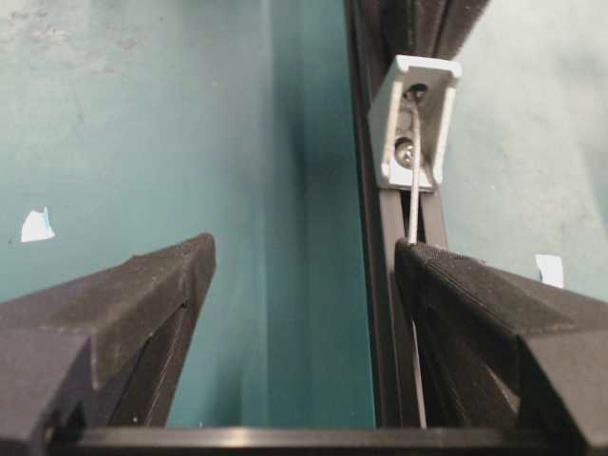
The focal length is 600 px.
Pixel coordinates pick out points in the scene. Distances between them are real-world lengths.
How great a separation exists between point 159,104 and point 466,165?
12.3 cm

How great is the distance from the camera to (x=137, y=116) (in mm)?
217

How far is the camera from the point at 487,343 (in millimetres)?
102

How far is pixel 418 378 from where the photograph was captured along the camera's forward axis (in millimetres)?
156

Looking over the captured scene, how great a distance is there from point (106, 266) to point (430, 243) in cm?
9.9

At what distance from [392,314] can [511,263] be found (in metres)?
0.082

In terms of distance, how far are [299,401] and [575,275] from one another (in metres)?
0.119

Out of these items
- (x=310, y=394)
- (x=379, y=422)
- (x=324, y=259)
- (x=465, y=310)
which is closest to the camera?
(x=465, y=310)

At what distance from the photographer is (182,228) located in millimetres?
200

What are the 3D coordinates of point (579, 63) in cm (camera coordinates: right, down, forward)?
(13.7, -7.7, 28.9)

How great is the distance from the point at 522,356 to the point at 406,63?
0.341ft

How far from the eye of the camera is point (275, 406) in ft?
0.588

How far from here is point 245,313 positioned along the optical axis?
0.191 meters

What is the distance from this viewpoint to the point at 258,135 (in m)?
0.225

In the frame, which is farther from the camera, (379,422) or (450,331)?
(379,422)

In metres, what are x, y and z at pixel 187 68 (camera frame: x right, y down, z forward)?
(-0.041, -0.060, 0.232)

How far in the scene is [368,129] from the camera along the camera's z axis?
0.201 meters

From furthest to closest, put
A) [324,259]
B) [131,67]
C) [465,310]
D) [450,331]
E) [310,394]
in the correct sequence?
1. [131,67]
2. [324,259]
3. [310,394]
4. [450,331]
5. [465,310]

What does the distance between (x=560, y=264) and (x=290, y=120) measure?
0.382ft

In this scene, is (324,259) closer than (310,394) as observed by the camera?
No

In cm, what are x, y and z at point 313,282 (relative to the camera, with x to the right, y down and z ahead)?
(0.6, 1.9, 20.1)

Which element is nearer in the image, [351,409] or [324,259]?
[351,409]

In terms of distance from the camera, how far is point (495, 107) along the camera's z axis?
26.2 centimetres
